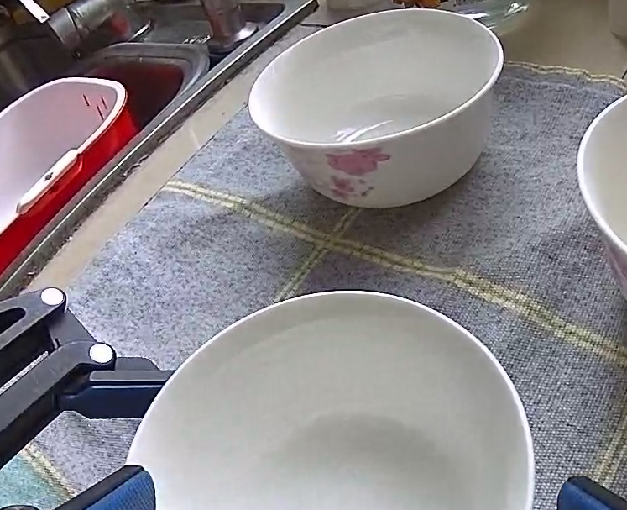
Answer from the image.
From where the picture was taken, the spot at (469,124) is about 23.5 cm away.
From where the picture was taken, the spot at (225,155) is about 35.0 cm away.
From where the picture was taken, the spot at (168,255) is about 30.8 cm away.
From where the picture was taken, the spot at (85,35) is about 54.3 cm away.
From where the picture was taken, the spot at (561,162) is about 26.3 cm away.
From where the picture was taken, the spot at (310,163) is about 25.0 cm away.
